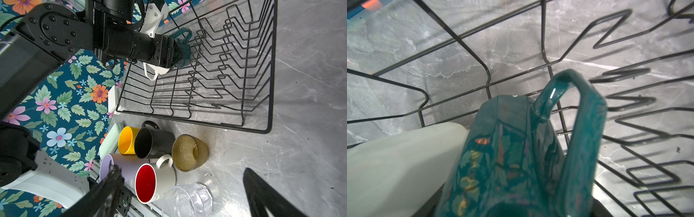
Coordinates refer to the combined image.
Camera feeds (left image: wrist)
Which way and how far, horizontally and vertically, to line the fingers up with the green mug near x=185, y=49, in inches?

0.6 right, 2.5 up

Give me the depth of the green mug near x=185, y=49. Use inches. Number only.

14.1

